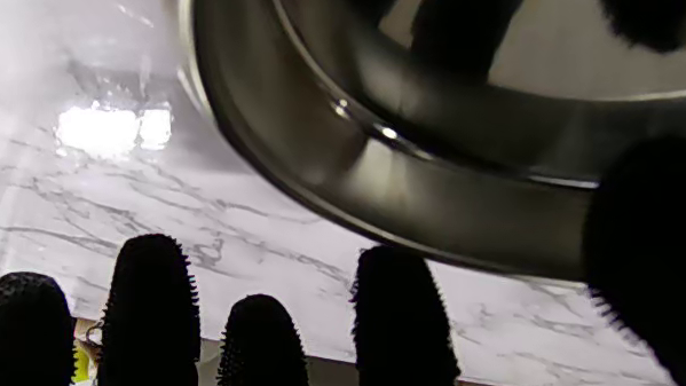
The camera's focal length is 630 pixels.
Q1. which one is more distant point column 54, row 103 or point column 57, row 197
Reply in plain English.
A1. point column 57, row 197

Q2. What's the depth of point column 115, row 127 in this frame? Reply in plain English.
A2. It's about 14.4 centimeters away.

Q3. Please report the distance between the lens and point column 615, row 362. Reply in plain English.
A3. I'd say 29.7 centimeters.

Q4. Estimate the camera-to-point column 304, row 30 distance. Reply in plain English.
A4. I'd say 8.3 centimeters.

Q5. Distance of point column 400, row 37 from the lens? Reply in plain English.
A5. Maybe 8.4 centimeters.

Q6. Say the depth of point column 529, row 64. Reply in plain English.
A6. It's about 8.6 centimeters away.

